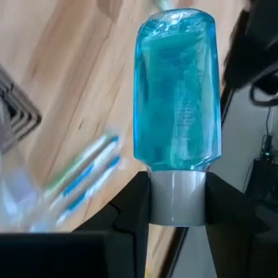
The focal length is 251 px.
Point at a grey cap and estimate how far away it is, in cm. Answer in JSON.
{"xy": [178, 198], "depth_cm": 8.9}
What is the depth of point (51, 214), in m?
0.342
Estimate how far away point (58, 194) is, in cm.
34.5
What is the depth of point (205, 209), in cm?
9.2
